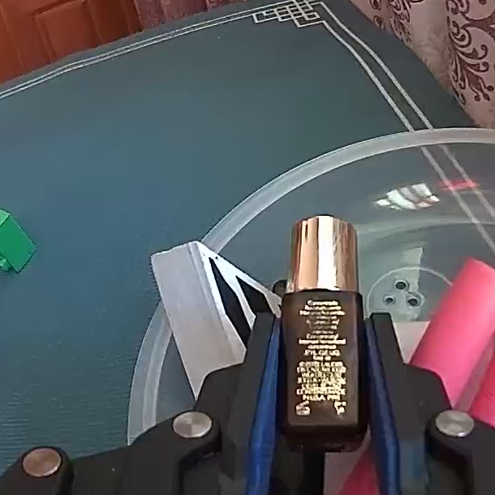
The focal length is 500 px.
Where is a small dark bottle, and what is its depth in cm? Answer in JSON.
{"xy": [322, 406], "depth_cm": 10.1}
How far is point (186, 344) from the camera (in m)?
0.144
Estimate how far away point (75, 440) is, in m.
0.170
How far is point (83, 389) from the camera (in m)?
0.188
